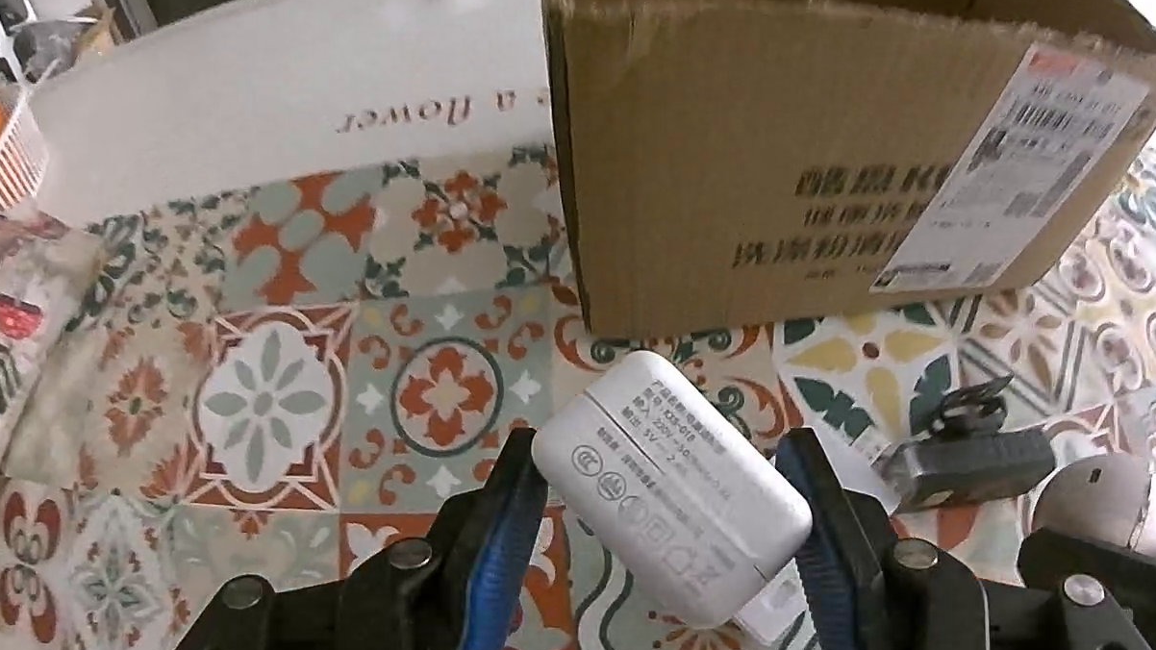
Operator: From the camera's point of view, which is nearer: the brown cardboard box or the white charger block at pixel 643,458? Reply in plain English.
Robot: Pretty sure it's the white charger block.
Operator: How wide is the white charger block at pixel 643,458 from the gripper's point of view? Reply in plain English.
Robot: Maybe 27 millimetres.
